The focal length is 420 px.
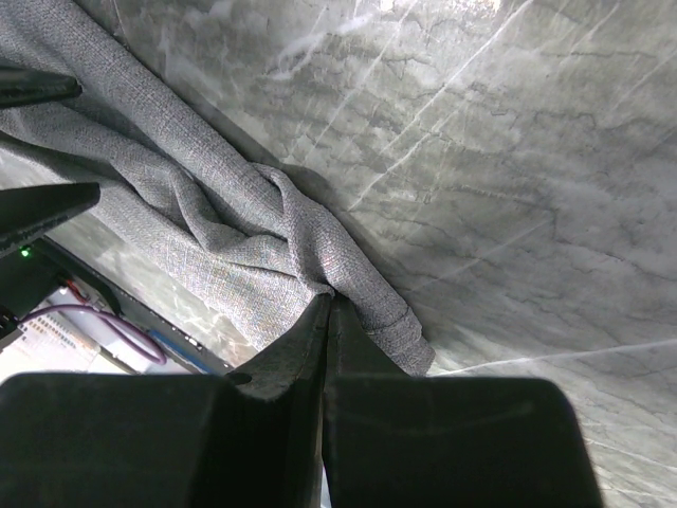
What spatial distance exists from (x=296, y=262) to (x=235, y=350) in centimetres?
20.8

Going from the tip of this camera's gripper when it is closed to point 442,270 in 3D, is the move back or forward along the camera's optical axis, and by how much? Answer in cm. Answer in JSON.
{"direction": "back", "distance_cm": 2.6}

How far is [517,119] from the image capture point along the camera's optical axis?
0.080 m

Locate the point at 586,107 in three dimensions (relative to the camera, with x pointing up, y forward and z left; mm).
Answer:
(25, 72, -42)

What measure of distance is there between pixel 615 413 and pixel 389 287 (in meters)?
0.079

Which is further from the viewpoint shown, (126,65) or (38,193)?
(38,193)

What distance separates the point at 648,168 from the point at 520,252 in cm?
3.4

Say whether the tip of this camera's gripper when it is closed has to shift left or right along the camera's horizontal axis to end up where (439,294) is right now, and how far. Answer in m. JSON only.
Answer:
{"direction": "right", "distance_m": 0.035}

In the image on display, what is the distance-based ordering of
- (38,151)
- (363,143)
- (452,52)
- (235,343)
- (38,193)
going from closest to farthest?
(452,52) < (363,143) < (38,193) < (38,151) < (235,343)

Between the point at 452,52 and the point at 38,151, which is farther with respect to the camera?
the point at 38,151

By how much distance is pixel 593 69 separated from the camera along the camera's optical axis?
68mm

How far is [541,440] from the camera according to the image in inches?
1.21

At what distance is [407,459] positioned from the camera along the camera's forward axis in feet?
0.098

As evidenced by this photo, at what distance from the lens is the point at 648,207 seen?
7.8 centimetres

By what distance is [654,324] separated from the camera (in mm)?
96

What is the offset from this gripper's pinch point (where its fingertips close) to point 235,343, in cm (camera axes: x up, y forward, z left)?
(-4.8, 15.3, 7.6)

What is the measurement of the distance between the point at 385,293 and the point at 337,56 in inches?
2.90

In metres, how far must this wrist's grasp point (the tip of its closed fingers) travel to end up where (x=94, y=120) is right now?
0.112

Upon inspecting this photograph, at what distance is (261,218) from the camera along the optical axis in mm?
139

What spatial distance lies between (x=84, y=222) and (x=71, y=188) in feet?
0.557

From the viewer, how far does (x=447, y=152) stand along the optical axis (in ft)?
0.309

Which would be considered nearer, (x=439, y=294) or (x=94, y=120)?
(x=439, y=294)

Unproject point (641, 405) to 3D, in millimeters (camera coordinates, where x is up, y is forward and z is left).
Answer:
(-44, 117, -84)

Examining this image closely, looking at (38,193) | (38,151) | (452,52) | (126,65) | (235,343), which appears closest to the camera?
(452,52)

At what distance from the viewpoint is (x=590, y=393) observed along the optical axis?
126 mm

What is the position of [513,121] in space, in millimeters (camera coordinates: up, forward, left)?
(26, 81, -33)

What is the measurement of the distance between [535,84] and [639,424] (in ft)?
0.361
